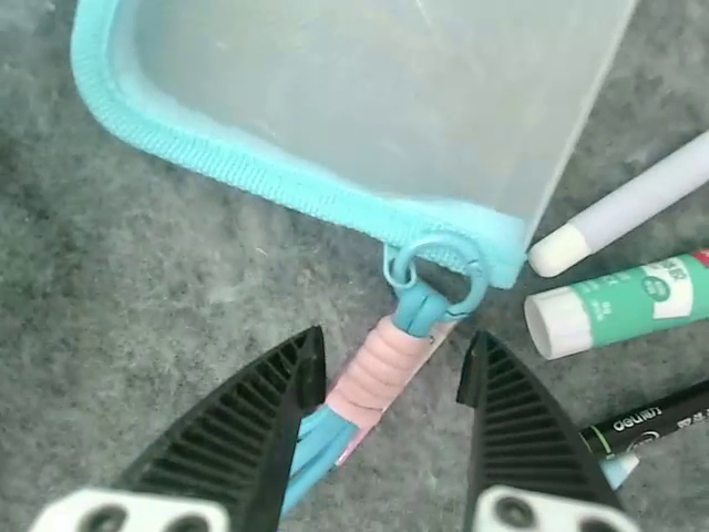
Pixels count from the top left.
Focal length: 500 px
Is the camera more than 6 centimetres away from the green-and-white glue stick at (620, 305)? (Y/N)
Y
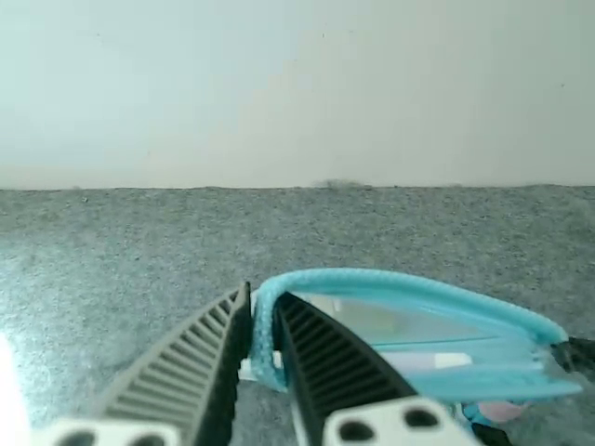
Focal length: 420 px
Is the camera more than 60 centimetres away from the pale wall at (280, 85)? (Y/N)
N
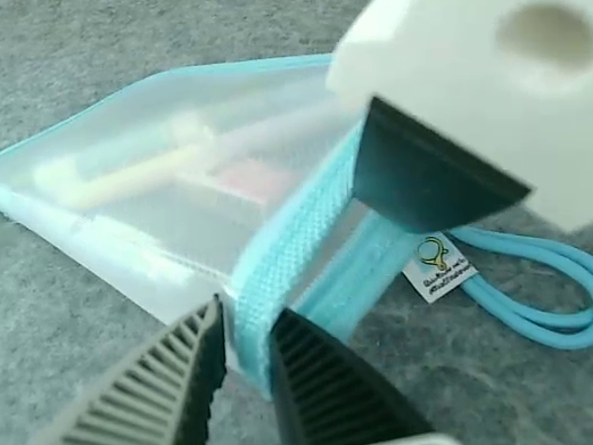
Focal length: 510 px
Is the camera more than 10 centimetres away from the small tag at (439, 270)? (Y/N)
Y
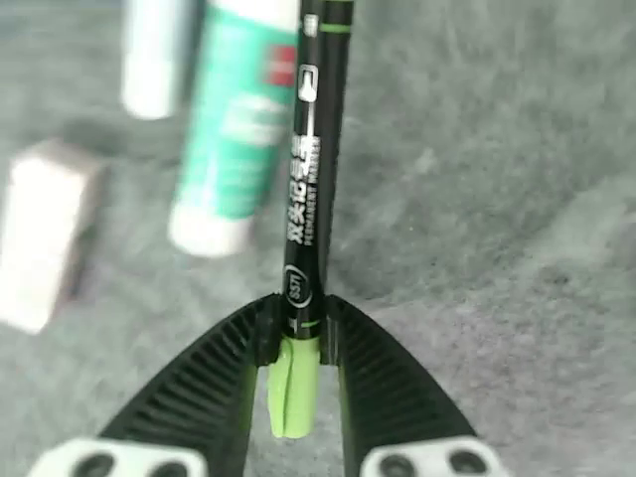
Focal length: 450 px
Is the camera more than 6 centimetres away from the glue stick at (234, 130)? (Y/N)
Y
